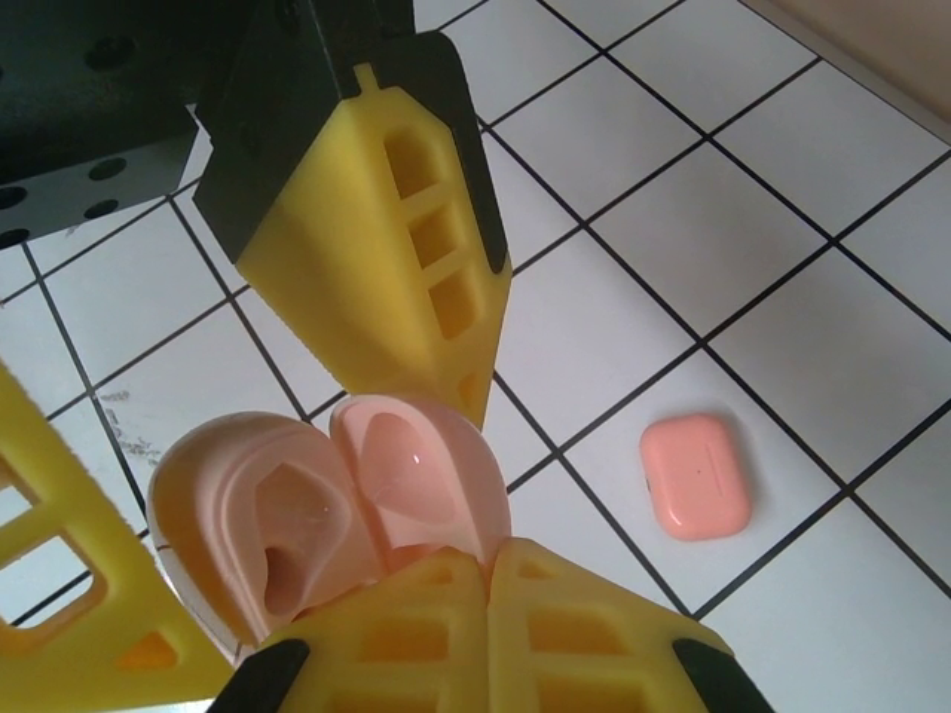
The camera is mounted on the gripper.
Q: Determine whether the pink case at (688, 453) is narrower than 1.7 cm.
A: no
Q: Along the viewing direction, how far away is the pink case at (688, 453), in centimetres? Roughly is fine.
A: 28 cm
